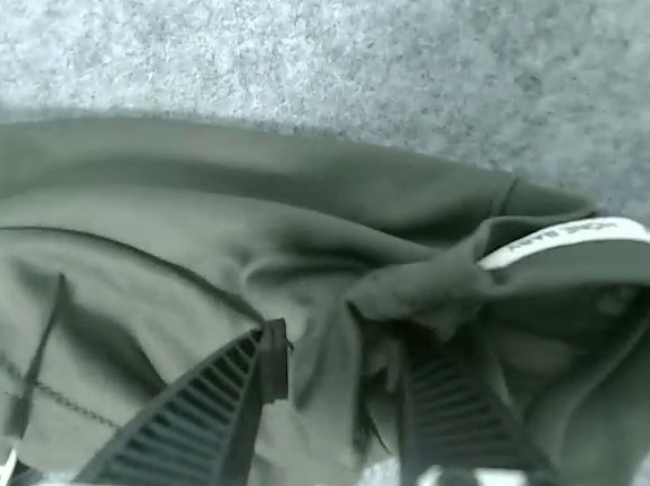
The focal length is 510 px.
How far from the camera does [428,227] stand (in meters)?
0.14

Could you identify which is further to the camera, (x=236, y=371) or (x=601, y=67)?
(x=601, y=67)

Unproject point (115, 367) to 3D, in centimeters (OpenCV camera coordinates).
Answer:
(-6.5, 3.9, 15.9)

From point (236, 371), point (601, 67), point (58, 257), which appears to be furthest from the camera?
point (58, 257)

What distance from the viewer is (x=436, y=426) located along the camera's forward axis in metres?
0.09

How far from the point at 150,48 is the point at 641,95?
14.1cm

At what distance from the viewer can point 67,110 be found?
16.8 cm

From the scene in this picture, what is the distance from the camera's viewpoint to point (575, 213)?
0.449 ft

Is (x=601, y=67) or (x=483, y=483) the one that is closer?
(x=483, y=483)

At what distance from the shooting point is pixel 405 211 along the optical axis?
0.458ft

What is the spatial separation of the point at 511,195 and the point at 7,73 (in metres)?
0.17

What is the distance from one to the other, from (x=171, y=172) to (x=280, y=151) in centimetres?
3.4

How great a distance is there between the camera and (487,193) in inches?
5.33

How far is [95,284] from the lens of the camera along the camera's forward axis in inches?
6.26

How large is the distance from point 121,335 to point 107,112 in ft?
0.24

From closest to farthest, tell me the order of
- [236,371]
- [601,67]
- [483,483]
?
[483,483] → [236,371] → [601,67]

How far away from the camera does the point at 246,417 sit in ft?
0.34

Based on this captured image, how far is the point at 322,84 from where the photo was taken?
0.494ft

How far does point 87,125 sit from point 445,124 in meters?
0.11

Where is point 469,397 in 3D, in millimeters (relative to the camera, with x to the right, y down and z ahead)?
(28, 30, 99)

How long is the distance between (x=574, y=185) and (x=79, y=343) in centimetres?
15.4

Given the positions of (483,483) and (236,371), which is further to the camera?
(236,371)

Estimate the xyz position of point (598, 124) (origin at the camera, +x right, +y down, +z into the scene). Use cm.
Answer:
(7.3, -3.2, 13.9)
